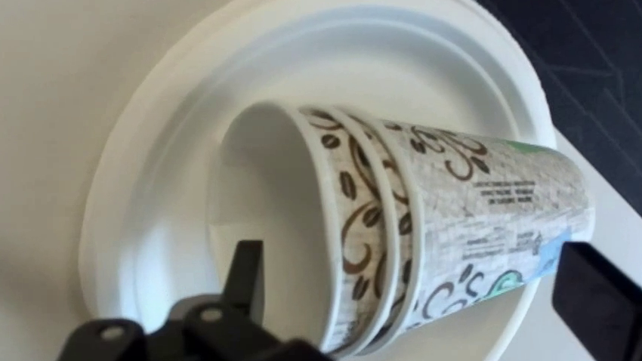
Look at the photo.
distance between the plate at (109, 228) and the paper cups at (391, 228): 11 cm
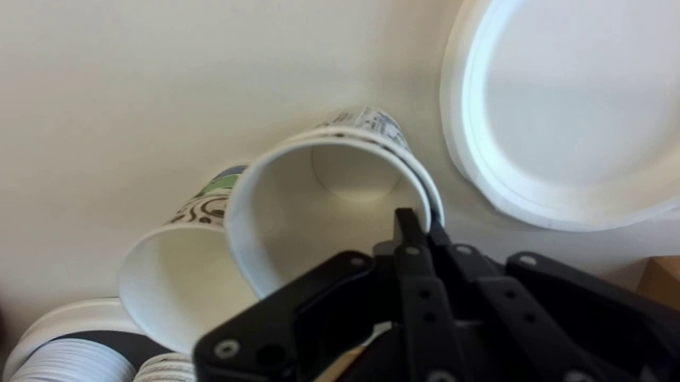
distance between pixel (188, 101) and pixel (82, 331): 23 cm
